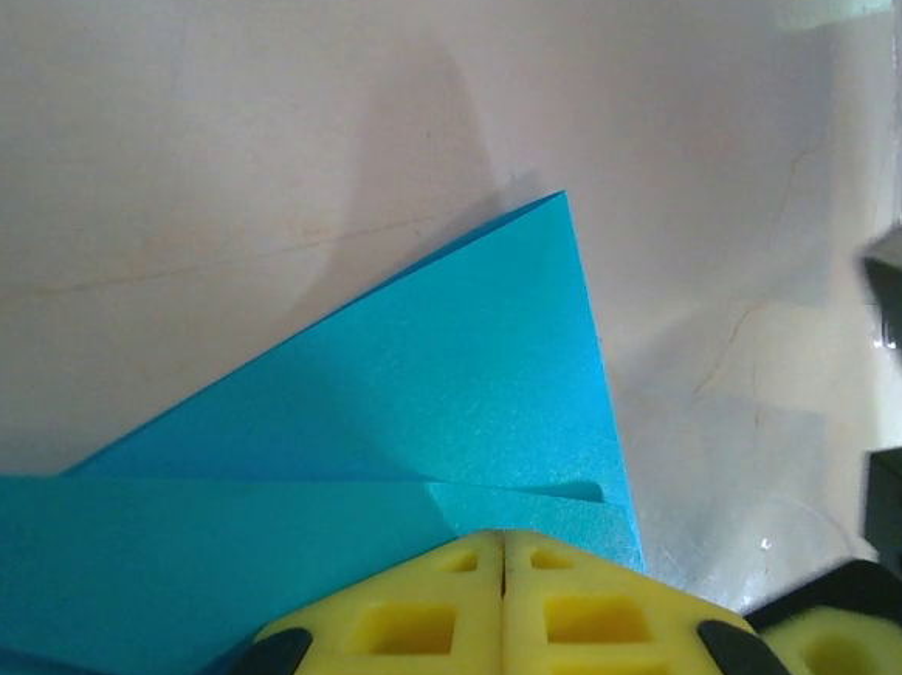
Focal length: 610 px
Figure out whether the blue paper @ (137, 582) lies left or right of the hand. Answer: left
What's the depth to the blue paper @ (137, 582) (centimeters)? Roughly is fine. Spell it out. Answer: six centimetres
